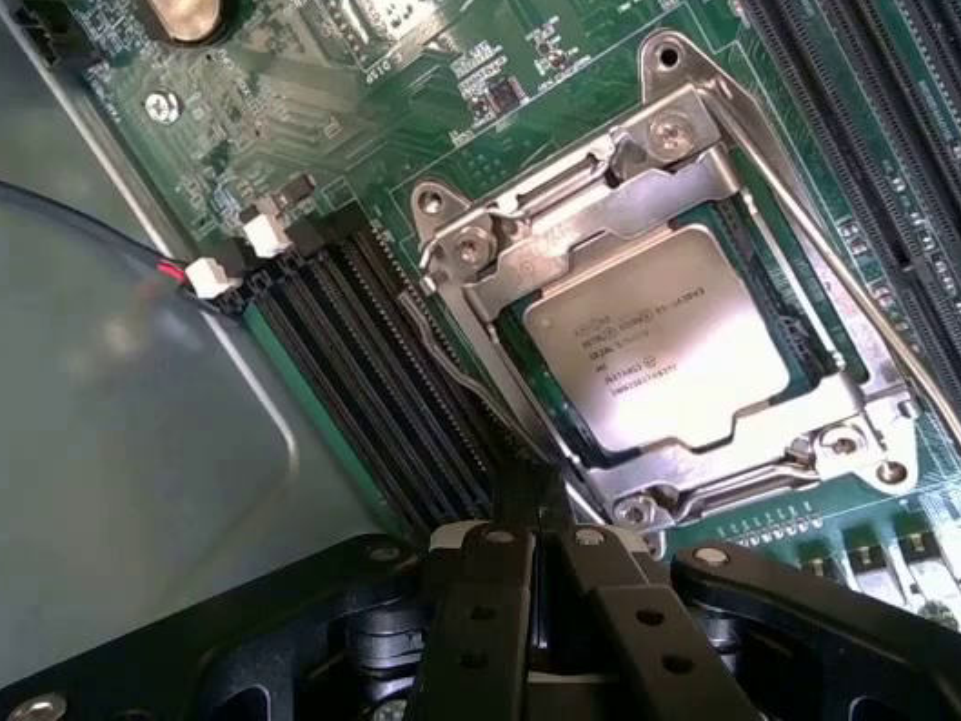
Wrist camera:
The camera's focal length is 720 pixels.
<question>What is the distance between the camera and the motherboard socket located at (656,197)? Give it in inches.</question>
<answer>around 5.3in</answer>
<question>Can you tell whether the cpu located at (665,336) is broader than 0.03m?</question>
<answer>yes</answer>
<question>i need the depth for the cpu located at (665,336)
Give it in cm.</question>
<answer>around 14.3cm</answer>
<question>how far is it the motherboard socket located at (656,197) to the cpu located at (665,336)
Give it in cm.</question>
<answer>around 2.8cm</answer>
